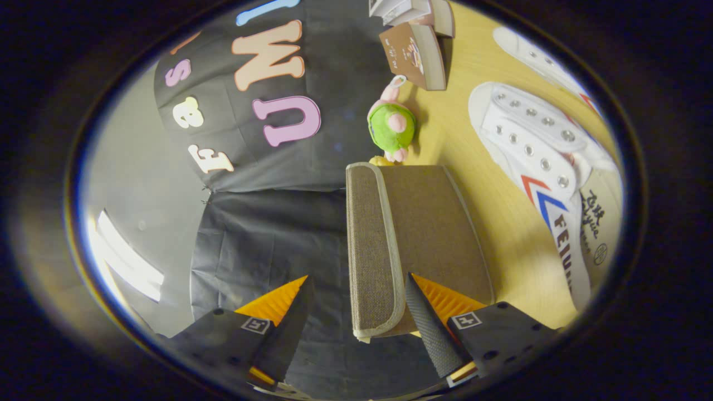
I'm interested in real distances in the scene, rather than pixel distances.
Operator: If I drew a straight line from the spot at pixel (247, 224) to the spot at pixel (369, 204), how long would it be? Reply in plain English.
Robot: The estimated distance from the spot at pixel (369, 204) to the spot at pixel (247, 224) is 104.3 cm.
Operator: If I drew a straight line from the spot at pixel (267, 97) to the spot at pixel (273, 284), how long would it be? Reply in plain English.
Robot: The estimated distance from the spot at pixel (273, 284) to the spot at pixel (267, 97) is 103.3 cm.
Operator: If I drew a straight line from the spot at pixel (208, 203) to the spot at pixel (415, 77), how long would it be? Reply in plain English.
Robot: The estimated distance from the spot at pixel (415, 77) to the spot at pixel (208, 203) is 155.0 cm.
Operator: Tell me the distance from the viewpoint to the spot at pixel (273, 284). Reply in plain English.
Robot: From the viewpoint of this photo, the spot at pixel (273, 284) is 78.6 cm away.
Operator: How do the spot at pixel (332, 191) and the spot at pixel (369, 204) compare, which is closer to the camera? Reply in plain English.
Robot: Of the spot at pixel (332, 191) and the spot at pixel (369, 204), the lower depth value goes to the spot at pixel (369, 204).
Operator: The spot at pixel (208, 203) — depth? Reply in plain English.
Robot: Relative to the camera, the spot at pixel (208, 203) sits at a depth of 106.5 cm.
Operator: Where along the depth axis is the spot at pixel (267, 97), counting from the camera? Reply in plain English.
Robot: The spot at pixel (267, 97) has a depth from the camera of 58.0 cm.
